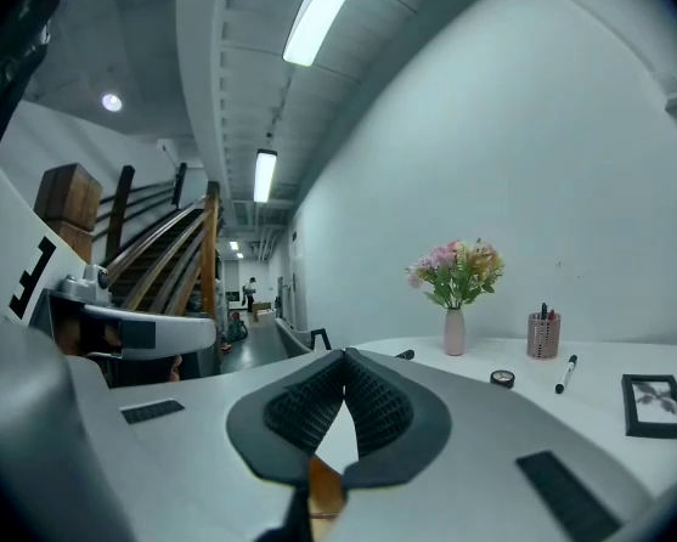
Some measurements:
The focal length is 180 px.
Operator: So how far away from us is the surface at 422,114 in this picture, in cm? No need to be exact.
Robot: 67 centimeters
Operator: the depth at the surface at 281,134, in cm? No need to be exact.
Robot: 172 centimeters
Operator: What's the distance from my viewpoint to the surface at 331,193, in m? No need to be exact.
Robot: 1.72 meters
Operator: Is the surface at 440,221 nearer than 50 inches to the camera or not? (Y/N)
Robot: Y
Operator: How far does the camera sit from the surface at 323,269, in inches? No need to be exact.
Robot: 78 inches
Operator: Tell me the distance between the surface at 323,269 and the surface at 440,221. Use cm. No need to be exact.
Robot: 142 centimeters
